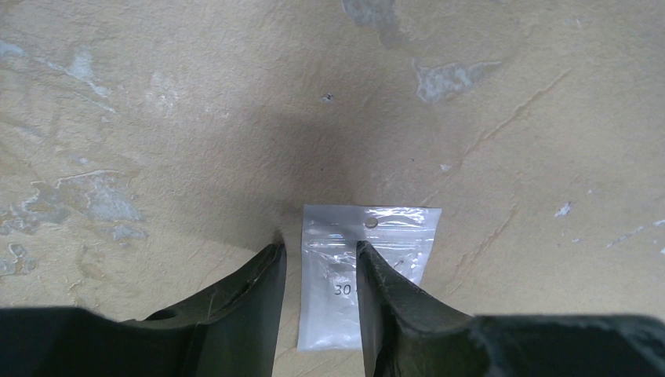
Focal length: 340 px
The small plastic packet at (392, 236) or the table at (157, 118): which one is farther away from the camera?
small plastic packet

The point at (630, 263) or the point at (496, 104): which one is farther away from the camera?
point at (630, 263)

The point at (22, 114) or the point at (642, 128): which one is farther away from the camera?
point at (642, 128)

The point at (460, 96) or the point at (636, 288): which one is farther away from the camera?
point at (636, 288)

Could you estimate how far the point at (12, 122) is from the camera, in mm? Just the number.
113

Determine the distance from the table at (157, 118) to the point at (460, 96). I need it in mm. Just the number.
107

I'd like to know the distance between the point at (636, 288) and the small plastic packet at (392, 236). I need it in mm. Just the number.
150

